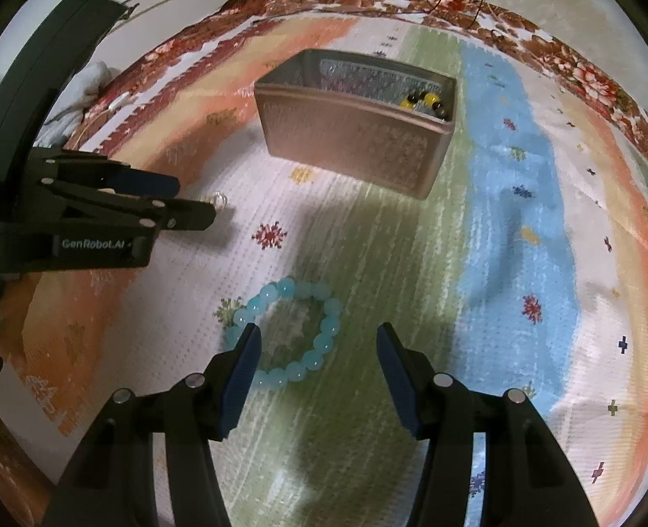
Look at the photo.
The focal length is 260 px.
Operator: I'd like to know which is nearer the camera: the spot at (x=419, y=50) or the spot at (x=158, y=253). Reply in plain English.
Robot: Should be the spot at (x=158, y=253).
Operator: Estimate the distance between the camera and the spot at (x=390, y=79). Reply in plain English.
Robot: 187mm from the camera.
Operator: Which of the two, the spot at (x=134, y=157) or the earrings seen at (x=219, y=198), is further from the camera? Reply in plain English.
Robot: The spot at (x=134, y=157).
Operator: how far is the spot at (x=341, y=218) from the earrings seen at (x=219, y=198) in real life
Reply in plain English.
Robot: Roughly 96mm in a straight line.
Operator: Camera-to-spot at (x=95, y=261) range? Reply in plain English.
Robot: Looks like 69mm.
